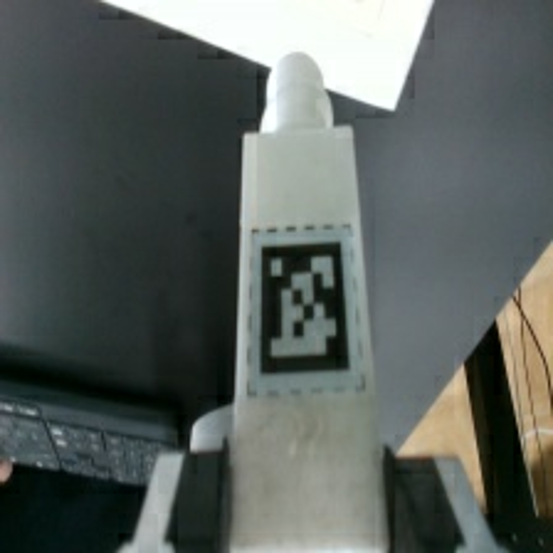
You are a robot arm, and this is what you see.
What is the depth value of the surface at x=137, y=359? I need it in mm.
371 mm

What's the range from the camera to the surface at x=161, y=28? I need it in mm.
213 mm

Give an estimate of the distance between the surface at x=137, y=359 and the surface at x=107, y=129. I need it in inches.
6.3 in

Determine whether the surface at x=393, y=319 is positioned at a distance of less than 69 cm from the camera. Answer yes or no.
Yes

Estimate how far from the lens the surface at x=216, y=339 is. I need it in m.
0.354 m

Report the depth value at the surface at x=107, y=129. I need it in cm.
24.7 cm

